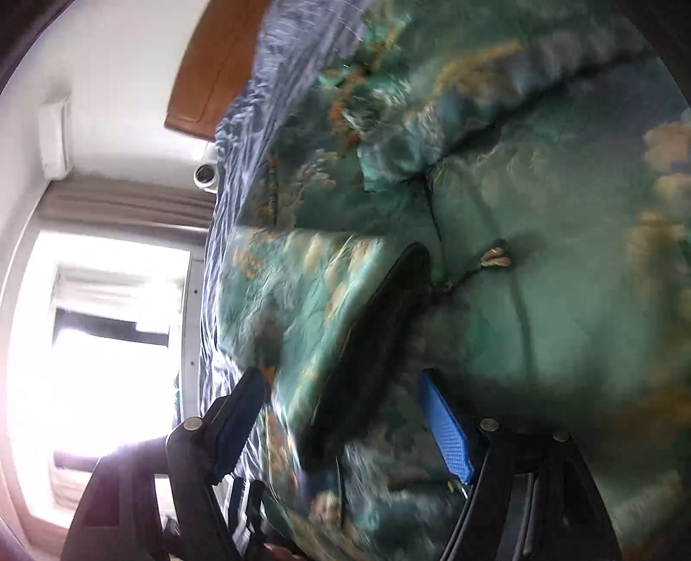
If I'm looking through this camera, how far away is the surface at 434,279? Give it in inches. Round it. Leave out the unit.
4
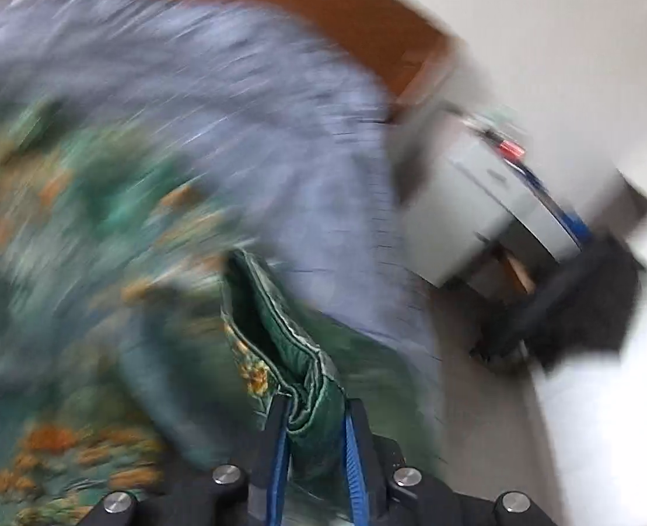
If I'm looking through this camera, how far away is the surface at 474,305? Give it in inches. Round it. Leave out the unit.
82
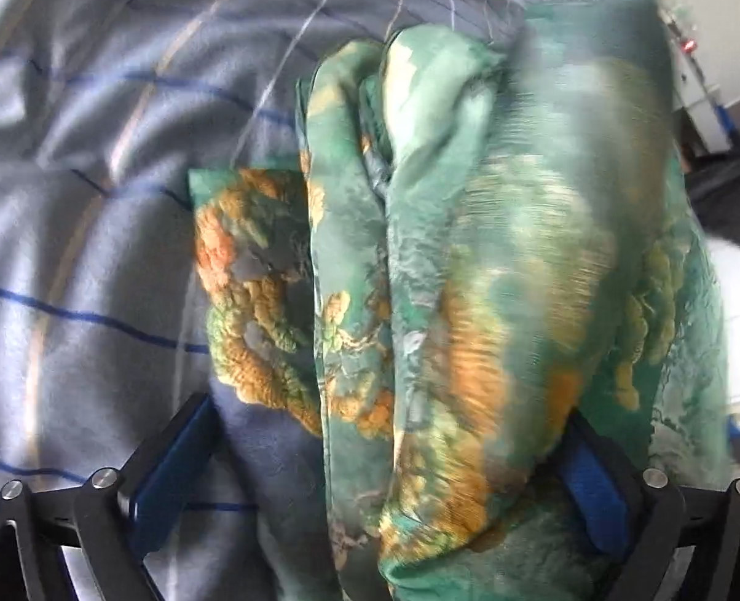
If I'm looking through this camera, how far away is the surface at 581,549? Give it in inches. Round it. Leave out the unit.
3
